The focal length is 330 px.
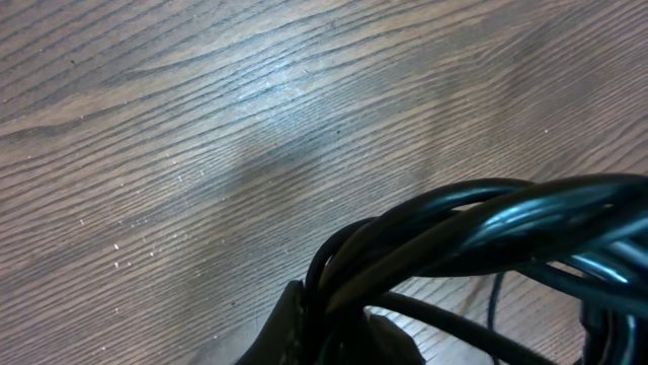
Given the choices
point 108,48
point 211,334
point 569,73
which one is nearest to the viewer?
point 108,48

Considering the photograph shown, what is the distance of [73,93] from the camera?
0.178 meters

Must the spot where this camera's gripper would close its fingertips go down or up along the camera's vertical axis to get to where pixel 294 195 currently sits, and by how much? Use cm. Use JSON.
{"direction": "up", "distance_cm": 2.6}

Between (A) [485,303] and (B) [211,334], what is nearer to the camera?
(B) [211,334]

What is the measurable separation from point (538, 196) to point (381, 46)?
0.148 metres

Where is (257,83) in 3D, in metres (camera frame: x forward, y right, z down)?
(0.193, -0.040, -0.058)

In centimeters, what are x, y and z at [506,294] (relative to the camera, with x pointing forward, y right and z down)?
(23.5, 13.1, 8.0)

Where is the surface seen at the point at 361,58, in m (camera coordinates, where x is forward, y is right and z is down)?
(0.201, 0.023, -0.076)

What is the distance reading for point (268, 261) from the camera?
0.205 m

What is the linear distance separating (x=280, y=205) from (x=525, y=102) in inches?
7.03

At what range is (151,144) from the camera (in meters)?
0.187

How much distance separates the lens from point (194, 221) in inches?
7.68

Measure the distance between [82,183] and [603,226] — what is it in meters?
0.230

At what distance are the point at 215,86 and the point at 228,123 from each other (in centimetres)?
2.2

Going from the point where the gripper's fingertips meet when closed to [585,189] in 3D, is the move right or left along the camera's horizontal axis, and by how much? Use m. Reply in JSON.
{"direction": "right", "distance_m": 0.069}

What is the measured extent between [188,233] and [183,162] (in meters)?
0.042

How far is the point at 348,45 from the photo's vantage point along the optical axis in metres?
0.199

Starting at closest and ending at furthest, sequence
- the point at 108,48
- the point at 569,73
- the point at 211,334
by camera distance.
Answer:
the point at 108,48
the point at 211,334
the point at 569,73

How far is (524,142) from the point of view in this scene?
0.225 metres

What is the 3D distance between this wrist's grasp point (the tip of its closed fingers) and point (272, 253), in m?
0.114

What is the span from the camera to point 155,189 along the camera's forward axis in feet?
0.622

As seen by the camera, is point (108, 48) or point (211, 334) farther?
point (211, 334)

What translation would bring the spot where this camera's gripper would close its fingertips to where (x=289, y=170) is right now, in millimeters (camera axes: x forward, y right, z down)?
(106, -21, -41)

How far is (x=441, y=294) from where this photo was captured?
22.7 centimetres

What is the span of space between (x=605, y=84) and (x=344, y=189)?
7.95 inches

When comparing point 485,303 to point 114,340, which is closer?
point 114,340

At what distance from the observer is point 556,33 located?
8.69 inches
